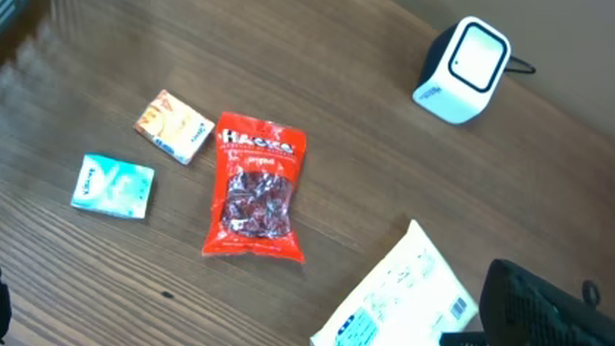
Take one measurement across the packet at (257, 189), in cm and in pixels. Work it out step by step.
Actual span: about 15.5 cm
Endpoints: (253, 252), (263, 122)
Span in the image = sqrt((263 - 253)^2 + (252 - 122)^2) = 130 px
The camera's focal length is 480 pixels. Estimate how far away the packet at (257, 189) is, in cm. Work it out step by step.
Distance from the camera = focal length * actual span / span in the image = 480 * 15.5 / 130 = 57.2 cm
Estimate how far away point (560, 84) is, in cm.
73.7
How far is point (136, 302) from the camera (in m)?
0.479
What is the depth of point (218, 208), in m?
0.505
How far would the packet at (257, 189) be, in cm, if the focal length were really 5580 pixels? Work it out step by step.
Distance from the camera = focal length * actual span / span in the image = 5580 * 15.5 / 130 = 665.3 cm
